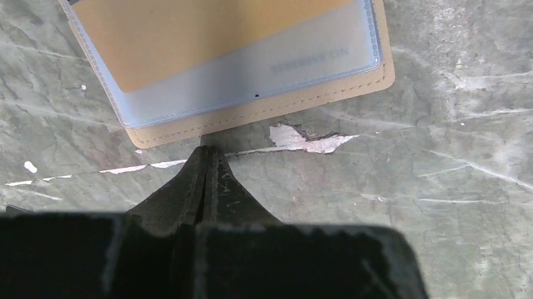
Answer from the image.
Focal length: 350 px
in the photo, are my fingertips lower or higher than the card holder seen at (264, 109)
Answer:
Lower
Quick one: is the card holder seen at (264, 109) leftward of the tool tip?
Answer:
No
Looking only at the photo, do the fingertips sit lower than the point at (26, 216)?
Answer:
No
